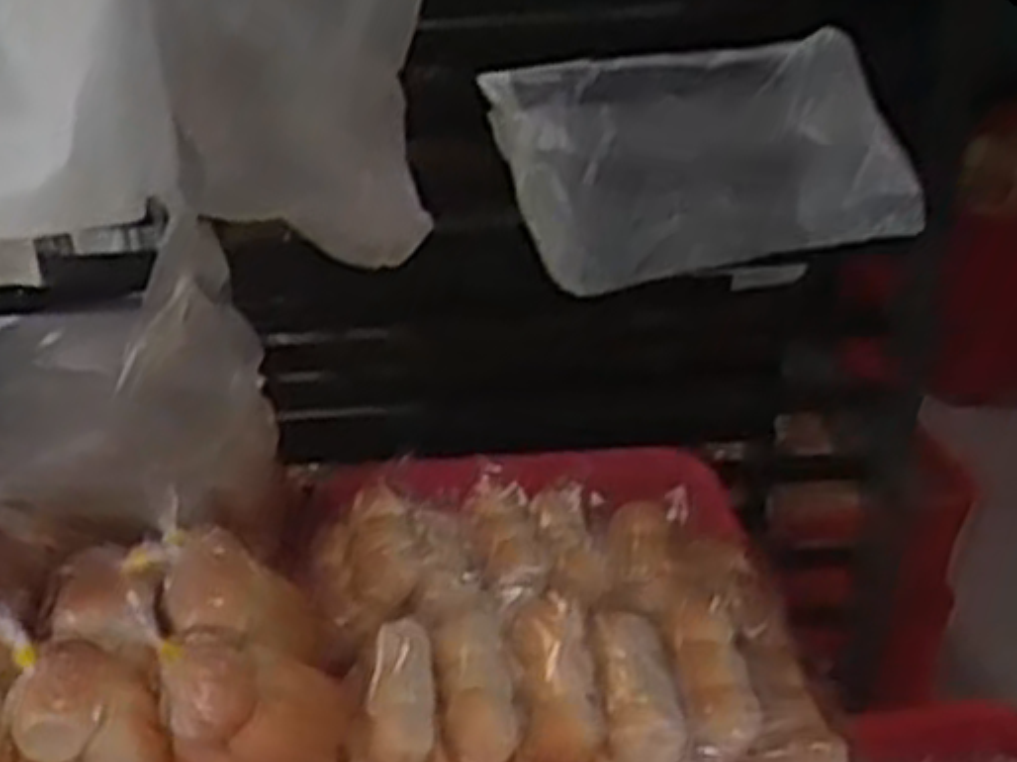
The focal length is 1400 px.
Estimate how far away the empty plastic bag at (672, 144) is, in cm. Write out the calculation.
Opposite edges: (515, 195), (892, 127)
Physical size ≈ 25.7 cm
Size in pixels = √((892 - 515)² + (195 - 127)²) = 383 px
Depth = focal length · physical size / size in pixels = 1400 · 25.7 / 383 = 93.9 cm
